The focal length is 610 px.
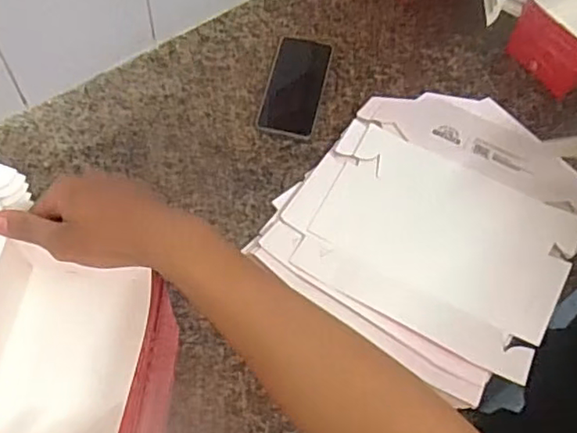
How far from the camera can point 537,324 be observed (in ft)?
2.262

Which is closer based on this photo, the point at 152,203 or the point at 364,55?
the point at 152,203

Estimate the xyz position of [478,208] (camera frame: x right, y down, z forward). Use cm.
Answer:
(23.3, -1.0, 76.0)

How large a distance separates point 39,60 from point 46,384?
18.36 inches

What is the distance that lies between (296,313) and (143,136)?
0.516 m

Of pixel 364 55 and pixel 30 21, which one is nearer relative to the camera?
pixel 30 21

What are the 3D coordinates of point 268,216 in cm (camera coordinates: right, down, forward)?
(-2.5, 0.0, 76.3)

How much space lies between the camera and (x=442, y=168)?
2.555 ft

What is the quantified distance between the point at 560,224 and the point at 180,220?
51.9 centimetres

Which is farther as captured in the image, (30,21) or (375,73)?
(375,73)

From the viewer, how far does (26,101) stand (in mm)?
793

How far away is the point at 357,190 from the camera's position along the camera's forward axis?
2.510 ft

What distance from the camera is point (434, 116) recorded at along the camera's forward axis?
2.695ft

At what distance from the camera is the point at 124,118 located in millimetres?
817

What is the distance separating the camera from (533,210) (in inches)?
29.51

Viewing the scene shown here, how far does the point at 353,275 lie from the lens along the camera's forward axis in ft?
2.391

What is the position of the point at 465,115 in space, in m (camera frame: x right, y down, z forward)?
(0.237, -0.136, 0.826)

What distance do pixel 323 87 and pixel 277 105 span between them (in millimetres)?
72

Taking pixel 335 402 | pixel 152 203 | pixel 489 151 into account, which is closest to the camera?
pixel 335 402

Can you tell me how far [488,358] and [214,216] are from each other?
1.175 feet

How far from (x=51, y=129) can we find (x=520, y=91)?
0.652 metres

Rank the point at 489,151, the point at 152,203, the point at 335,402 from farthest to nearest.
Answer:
the point at 489,151
the point at 152,203
the point at 335,402

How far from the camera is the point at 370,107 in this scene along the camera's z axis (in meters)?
0.812
